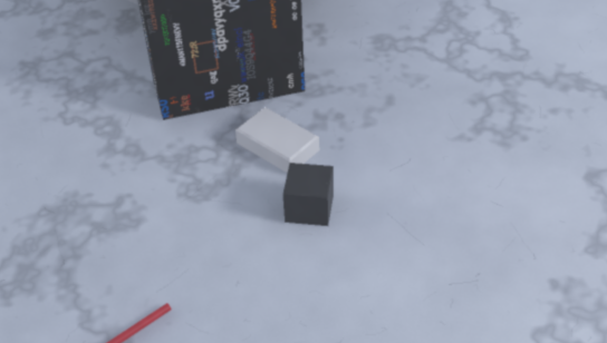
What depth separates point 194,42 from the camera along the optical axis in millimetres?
544

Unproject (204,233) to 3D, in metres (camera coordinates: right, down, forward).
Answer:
(-0.052, 0.032, 0.514)

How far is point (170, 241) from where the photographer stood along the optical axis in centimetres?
51.1

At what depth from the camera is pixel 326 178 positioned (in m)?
0.51

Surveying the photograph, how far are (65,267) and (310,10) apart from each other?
0.814 feet

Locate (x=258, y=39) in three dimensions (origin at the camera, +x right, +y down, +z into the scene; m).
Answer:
(-0.025, -0.074, 0.554)

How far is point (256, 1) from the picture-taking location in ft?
1.76

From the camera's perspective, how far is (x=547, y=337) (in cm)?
46.1

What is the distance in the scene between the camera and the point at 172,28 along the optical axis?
1.750 feet

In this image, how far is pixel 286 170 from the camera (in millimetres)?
541

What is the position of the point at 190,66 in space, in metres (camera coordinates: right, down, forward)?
(-0.064, -0.059, 0.554)

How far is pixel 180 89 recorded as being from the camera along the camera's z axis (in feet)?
1.85

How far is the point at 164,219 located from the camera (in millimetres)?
522
